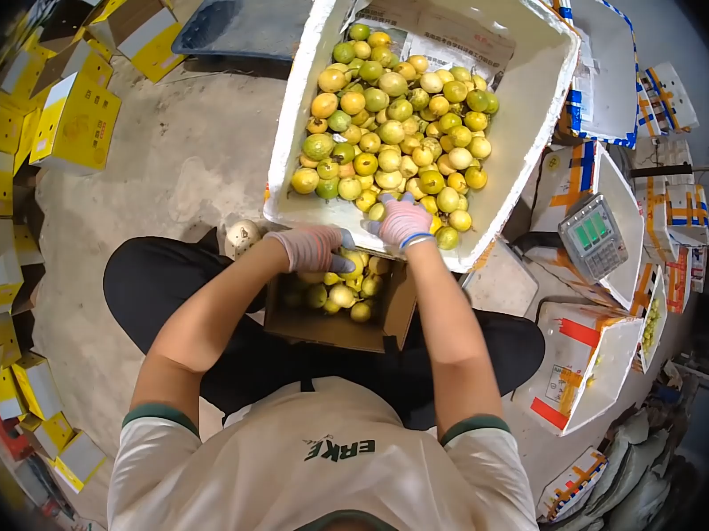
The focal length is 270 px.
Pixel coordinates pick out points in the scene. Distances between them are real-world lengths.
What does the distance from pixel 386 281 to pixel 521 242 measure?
1.603 feet

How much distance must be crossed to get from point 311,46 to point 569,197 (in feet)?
2.738

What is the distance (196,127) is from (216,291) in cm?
63.1

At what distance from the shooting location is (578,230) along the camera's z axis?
0.485 m

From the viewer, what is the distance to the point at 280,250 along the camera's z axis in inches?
12.50

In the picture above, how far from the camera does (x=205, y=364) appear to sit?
28.5cm

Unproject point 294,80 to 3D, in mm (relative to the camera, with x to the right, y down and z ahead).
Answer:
(-89, -278, 331)

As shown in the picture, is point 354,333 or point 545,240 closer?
point 354,333

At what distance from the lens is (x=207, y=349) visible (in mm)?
283

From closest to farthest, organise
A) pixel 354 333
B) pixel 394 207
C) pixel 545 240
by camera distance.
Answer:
pixel 394 207 < pixel 354 333 < pixel 545 240

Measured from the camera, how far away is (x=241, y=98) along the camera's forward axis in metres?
0.640

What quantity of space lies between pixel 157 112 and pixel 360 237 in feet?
2.514

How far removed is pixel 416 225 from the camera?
1.430 feet

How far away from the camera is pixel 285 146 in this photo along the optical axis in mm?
395

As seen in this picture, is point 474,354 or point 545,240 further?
point 545,240

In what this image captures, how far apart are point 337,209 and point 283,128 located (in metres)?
0.212

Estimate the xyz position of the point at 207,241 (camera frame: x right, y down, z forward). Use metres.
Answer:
(-0.305, -0.049, 0.502)

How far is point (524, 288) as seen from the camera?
0.743m

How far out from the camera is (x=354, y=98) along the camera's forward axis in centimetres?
43.1

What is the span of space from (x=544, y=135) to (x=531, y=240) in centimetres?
46.5

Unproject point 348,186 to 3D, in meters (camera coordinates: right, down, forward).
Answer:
(-0.011, -0.155, 0.518)

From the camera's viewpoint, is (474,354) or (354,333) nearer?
(474,354)

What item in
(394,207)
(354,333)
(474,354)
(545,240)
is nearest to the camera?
(474,354)
